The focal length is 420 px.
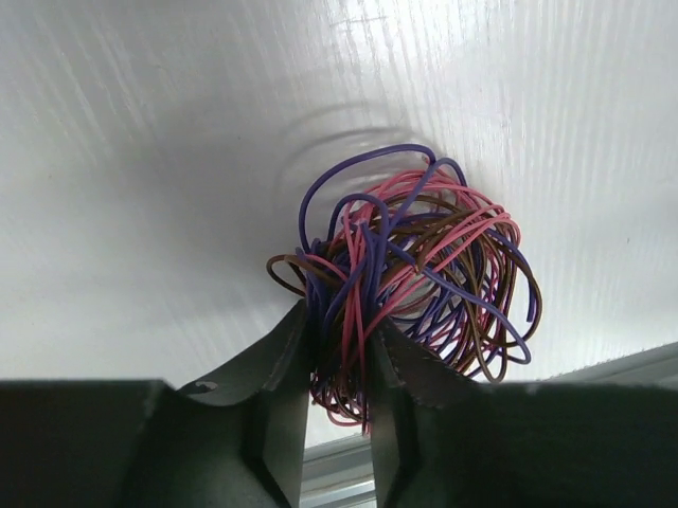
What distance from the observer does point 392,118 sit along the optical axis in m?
0.127

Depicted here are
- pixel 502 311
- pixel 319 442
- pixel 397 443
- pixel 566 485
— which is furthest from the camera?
pixel 319 442

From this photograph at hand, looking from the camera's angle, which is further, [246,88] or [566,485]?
[246,88]

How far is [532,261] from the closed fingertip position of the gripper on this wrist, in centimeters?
8.0

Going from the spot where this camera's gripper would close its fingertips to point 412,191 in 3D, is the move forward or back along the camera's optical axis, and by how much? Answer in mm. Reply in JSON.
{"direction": "back", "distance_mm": 22}

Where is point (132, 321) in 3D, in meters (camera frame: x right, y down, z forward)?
(-0.075, 0.022, 0.150)

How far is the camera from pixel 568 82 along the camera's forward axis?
0.130 metres

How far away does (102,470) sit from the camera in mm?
30

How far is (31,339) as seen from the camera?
14.7 cm

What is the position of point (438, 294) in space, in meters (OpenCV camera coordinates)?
(0.035, 0.012, 0.152)

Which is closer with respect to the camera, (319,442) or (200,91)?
(200,91)

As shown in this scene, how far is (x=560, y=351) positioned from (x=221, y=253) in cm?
15.9

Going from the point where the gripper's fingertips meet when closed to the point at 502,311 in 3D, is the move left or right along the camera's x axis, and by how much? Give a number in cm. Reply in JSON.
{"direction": "right", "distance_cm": 6.1}

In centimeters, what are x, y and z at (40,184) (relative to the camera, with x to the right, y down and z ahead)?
(-8.9, -2.2, 12.1)

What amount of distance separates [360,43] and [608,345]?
0.178 m

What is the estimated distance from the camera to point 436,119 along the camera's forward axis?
12.9 cm

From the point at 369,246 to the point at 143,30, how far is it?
0.082 metres

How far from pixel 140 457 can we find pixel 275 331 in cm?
7.7

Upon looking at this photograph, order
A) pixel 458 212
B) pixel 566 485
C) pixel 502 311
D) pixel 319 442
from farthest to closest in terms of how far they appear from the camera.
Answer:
pixel 319 442, pixel 502 311, pixel 458 212, pixel 566 485

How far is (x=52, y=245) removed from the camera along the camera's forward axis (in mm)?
131

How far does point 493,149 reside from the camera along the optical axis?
137 mm

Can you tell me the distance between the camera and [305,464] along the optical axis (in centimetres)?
20.7

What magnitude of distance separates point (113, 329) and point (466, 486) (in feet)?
0.474

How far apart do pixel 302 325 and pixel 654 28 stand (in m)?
0.139

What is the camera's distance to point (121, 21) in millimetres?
105

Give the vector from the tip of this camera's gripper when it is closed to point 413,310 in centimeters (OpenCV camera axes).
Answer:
(2.9, 0.2, 0.8)

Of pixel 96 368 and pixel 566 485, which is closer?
pixel 566 485
